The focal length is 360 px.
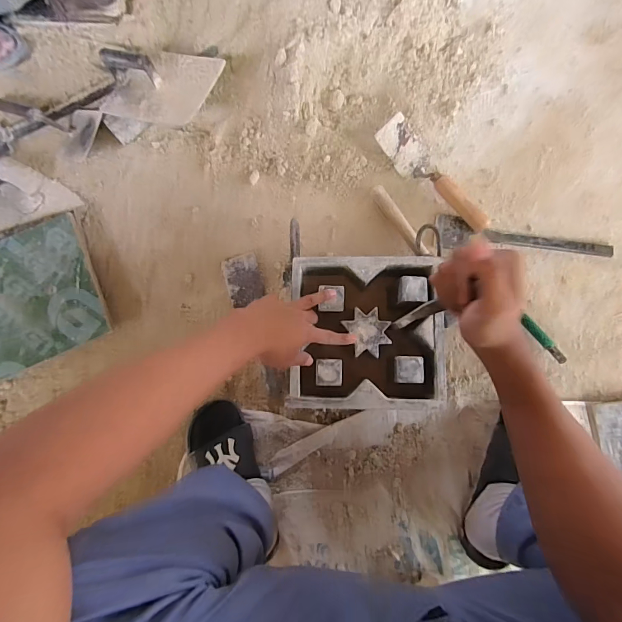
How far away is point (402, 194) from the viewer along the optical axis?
0.70 metres

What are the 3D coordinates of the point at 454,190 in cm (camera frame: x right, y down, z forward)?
(26.1, -21.9, 64.9)

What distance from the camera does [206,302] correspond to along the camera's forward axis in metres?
0.70

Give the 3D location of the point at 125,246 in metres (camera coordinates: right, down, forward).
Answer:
(-0.373, -0.130, 0.719)

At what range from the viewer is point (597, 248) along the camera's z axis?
2.146 feet

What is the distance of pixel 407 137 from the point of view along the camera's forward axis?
0.68m

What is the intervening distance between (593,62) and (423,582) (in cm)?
103.2

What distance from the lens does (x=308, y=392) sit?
0.57 m

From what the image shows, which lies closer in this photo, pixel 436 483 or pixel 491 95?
pixel 436 483

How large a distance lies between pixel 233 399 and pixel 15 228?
0.55m

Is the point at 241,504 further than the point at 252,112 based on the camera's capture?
No

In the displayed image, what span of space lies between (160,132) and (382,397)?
0.68 metres

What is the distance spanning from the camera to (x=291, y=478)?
645 millimetres

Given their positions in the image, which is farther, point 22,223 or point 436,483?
point 22,223

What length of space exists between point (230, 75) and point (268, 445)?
0.73m

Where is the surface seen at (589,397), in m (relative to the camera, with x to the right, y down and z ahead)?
(0.498, 0.154, 0.638)

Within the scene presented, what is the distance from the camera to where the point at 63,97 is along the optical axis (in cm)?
75.9

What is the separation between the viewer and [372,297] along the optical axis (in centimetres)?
61.5

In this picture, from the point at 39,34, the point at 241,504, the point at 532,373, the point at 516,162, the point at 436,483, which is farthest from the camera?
the point at 39,34

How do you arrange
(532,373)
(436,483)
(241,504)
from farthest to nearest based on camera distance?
1. (436,483)
2. (241,504)
3. (532,373)

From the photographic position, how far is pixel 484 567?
578mm

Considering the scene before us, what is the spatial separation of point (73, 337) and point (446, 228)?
0.72 m

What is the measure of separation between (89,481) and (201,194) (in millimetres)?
612
